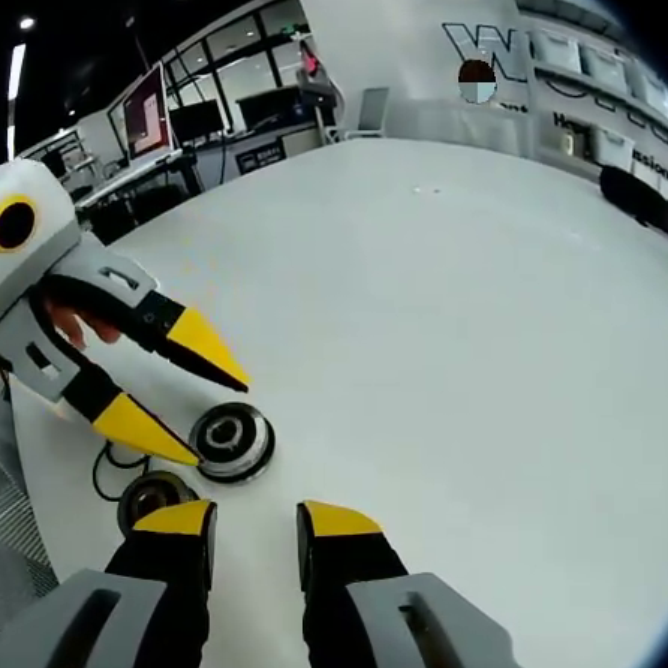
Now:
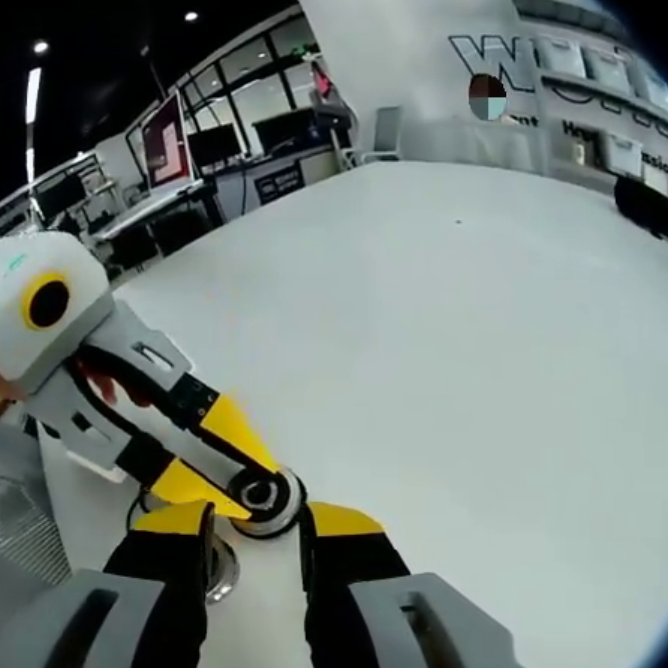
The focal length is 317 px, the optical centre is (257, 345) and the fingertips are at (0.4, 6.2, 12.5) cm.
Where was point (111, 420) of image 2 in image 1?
[73, 359]
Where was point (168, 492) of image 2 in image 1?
[126, 426]
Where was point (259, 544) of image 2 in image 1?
[225, 490]
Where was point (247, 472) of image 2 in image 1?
[214, 411]
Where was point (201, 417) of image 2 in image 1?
[166, 330]
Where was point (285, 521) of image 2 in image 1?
[251, 462]
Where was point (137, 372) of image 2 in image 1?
[101, 293]
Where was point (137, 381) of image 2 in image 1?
[101, 305]
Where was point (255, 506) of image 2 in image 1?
[219, 446]
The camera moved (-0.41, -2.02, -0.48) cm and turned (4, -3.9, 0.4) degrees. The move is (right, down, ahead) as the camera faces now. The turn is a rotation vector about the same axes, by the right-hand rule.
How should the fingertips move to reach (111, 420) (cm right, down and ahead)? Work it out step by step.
Match in image 1: (73, 359)
Lens distortion: too large to triangulate
Depth by eye ≈ 14.5 cm
Right of the camera ≈ -7.3 cm
Down from the camera ≈ 3.7 cm
Offset = (right, down, depth) − fingertips = (-7.3, 3.7, 14.5) − (0.4, 6.2, 12.5) = (-7.7, -2.5, 2.0) cm
Between the fingers? no
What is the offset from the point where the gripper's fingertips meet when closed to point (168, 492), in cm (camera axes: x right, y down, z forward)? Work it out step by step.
Match in image 1: (126, 426)
Lens distortion: too large to triangulate
Depth by eye ≈ 13.3 cm
Right of the camera ≈ -4.1 cm
Down from the camera ≈ 6.8 cm
Offset = (right, down, depth) − fingertips = (-4.1, 6.8, 13.3) − (0.4, 6.2, 12.5) = (-4.5, 0.6, 0.8) cm
Between the fingers? maybe
